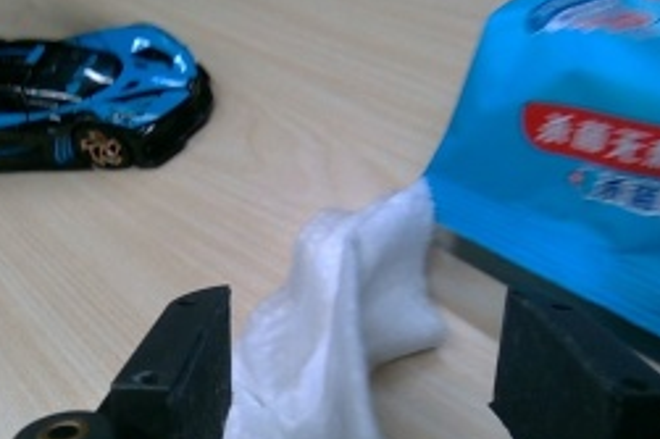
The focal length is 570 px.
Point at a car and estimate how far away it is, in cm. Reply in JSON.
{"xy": [88, 101], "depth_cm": 22.0}
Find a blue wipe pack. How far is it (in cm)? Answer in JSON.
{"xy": [648, 164], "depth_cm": 11.8}
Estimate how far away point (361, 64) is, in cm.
24.2
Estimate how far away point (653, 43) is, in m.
0.124
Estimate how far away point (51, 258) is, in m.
0.203
